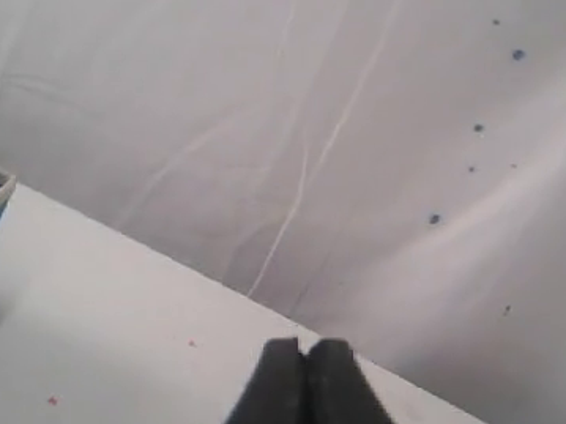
- I'm trying to tell which is farther from the camera, the point at [78, 334] or the point at [532, 120].
= point at [532, 120]
- Work out how far the point at [366, 109] is from the camera's viewpoint. (in millimeters)
= 721
- Between the point at [205, 152] and the point at [513, 421], what's the distance, in millimeters?
= 419
